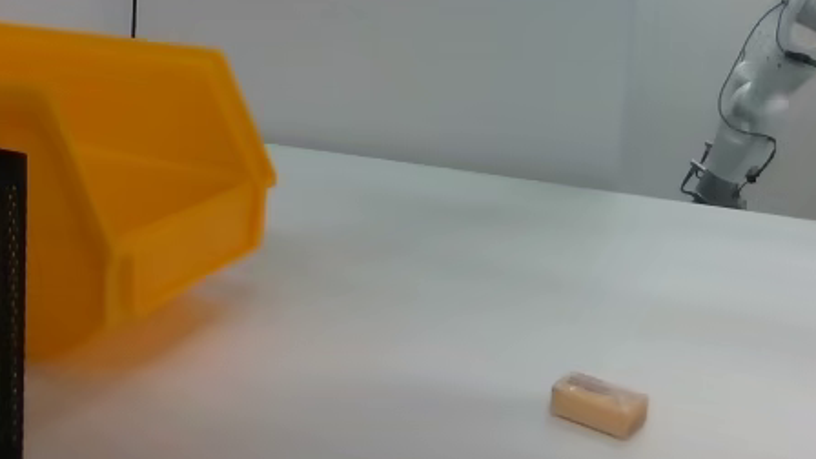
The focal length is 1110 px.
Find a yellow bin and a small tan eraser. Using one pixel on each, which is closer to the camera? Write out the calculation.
Yellow bin: at (150, 179), depth ~ 55.8 cm
Small tan eraser: at (591, 403), depth ~ 43.2 cm
Compare the depths: 43.2 < 55.8
Closer to the camera: small tan eraser
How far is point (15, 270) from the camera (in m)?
0.366
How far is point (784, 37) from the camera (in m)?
1.831
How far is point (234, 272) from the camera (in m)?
0.589
